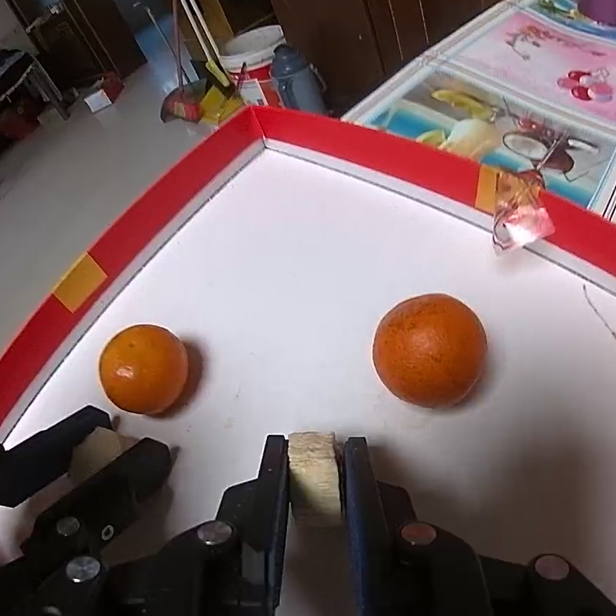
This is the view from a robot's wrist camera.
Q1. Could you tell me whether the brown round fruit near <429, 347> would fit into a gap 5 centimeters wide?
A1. yes

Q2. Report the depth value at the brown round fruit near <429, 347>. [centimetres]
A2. 10.9

